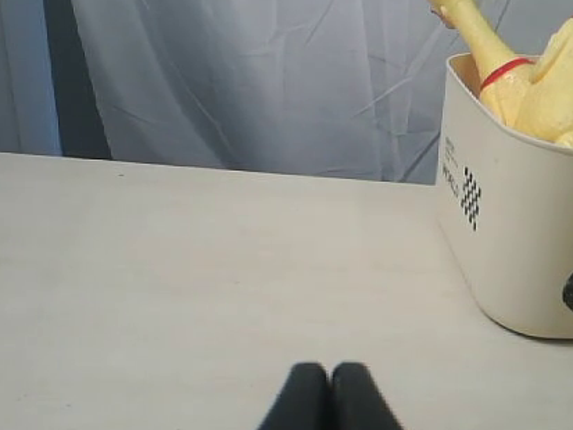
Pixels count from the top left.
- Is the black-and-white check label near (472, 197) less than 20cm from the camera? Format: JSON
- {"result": false}
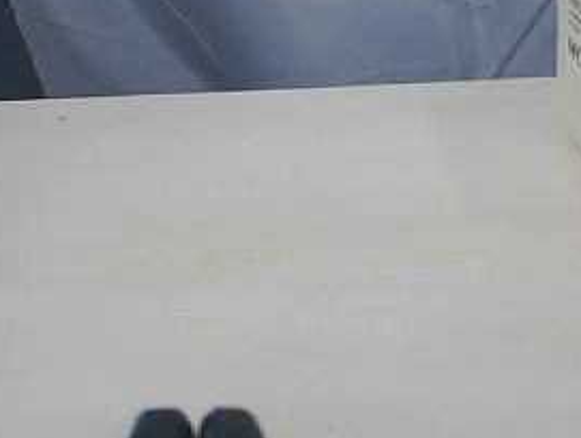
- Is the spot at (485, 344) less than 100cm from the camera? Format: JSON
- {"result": true}
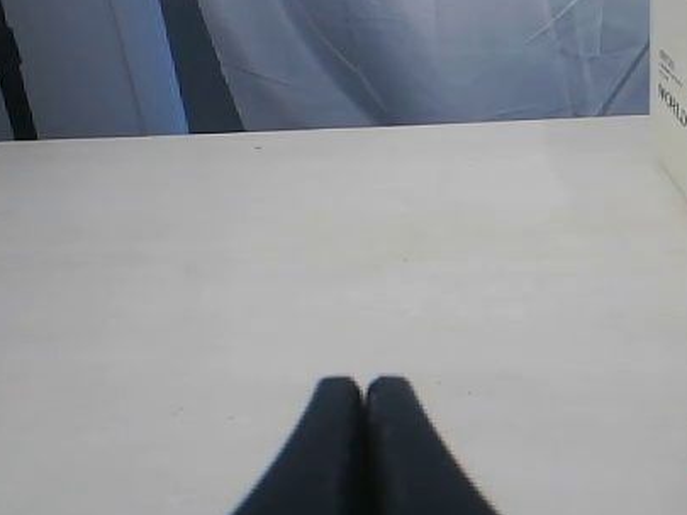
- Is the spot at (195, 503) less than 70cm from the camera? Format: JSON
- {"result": true}
